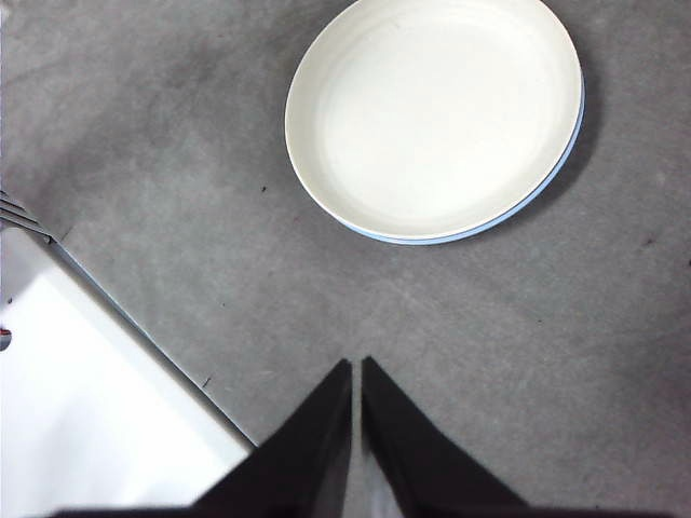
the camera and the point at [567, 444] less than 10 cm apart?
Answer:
No
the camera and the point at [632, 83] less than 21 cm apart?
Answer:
No
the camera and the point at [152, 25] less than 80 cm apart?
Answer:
Yes
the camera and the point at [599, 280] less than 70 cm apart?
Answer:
Yes
